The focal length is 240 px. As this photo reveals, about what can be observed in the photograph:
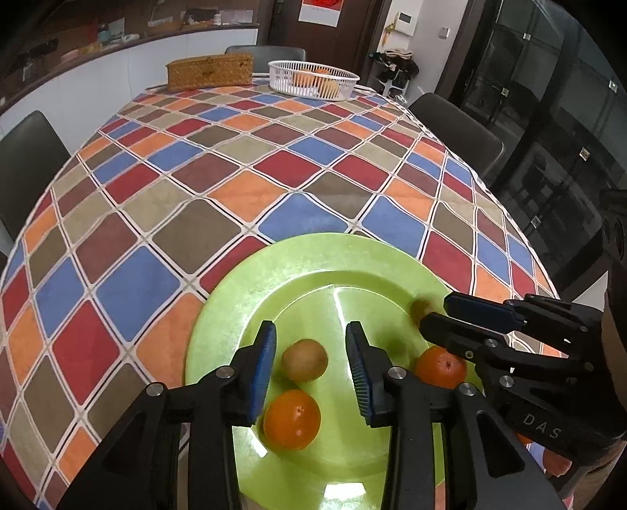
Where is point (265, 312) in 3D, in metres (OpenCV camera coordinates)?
(-0.031, 0.032, 0.163)

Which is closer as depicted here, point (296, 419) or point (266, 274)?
point (296, 419)

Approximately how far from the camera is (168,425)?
0.176 feet

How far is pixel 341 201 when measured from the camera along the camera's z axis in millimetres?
266

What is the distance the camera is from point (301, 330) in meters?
0.166

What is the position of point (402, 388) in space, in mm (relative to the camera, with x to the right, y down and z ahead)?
(30, 40, 68)

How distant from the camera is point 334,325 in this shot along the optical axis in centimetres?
17.2

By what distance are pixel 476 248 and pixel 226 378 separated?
0.330 meters

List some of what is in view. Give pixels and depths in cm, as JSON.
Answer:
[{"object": "yellowish fruit", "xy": [305, 360], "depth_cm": 13.0}, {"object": "woven box", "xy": [210, 71], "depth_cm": 46.5}, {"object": "white basket", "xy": [314, 77], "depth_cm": 46.5}, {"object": "orange", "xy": [292, 419], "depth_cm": 10.8}, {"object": "green plate", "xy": [243, 298], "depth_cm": 15.9}, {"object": "checkered tablecloth", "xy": [235, 165], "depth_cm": 27.6}]

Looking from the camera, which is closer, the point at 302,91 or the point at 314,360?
the point at 314,360

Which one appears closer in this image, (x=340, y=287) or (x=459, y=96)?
(x=340, y=287)

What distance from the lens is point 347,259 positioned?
197 mm

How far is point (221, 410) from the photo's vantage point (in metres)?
0.060

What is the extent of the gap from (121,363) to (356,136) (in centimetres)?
46.8

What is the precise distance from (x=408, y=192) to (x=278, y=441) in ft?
1.072

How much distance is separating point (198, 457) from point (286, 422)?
7.6cm

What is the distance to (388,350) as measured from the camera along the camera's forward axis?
16.7 centimetres

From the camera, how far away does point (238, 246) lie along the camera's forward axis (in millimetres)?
204
